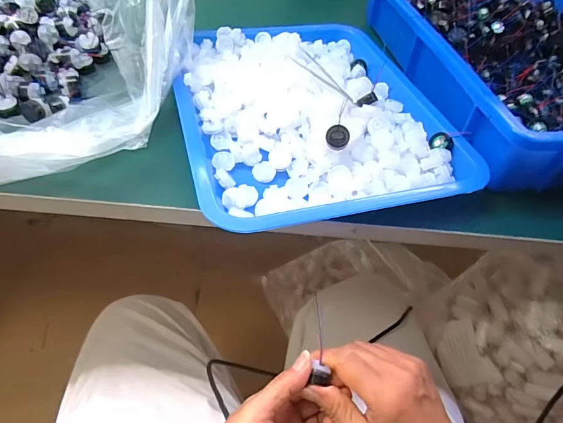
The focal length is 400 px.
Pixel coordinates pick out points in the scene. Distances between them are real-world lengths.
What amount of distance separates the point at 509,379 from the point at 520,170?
0.392m

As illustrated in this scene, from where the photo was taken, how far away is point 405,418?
0.919 feet

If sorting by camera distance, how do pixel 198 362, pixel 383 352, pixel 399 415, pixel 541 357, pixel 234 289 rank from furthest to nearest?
1. pixel 234 289
2. pixel 541 357
3. pixel 198 362
4. pixel 383 352
5. pixel 399 415

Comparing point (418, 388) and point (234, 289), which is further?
point (234, 289)

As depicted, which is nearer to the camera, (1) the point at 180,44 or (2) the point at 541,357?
(1) the point at 180,44

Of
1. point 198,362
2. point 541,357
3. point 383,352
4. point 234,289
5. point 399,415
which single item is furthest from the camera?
point 234,289

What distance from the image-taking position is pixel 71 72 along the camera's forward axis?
0.447 meters

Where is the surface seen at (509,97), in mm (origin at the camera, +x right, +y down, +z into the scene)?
(254, -127, 446)

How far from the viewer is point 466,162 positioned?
1.211 ft

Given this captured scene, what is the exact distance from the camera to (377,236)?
36.0 centimetres

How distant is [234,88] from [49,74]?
202 mm

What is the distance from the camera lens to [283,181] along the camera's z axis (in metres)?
0.366

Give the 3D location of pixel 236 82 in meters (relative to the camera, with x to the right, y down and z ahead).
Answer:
(-0.049, -0.141, 0.438)

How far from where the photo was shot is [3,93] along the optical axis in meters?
0.405

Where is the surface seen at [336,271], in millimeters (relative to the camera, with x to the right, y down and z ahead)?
(132, 145, 960)

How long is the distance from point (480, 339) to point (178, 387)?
0.451 meters

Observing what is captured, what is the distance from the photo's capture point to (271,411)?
287 mm

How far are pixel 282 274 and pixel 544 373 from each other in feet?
1.975

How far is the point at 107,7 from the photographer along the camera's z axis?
19.44 inches

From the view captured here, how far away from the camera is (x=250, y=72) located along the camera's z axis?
44.9cm

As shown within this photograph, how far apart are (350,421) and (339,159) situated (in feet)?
0.702

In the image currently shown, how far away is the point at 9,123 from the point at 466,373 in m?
0.695
